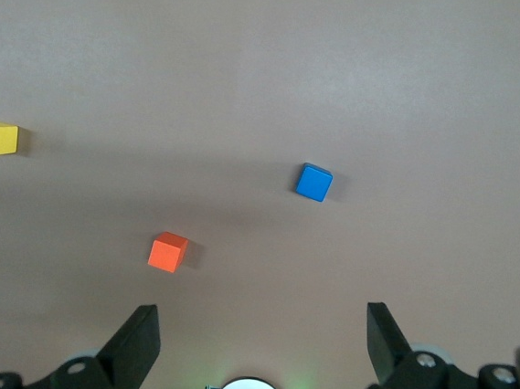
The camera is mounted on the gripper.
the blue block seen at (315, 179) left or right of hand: Right
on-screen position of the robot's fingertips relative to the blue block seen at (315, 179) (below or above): Below
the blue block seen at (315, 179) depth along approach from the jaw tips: 43.7 centimeters
